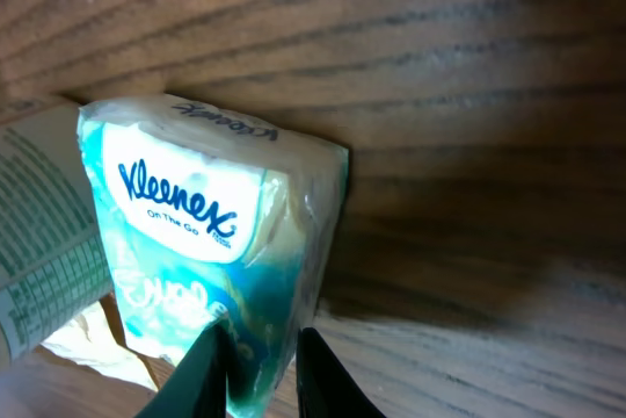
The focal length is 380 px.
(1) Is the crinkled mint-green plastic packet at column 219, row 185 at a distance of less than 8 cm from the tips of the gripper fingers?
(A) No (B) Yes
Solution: (B)
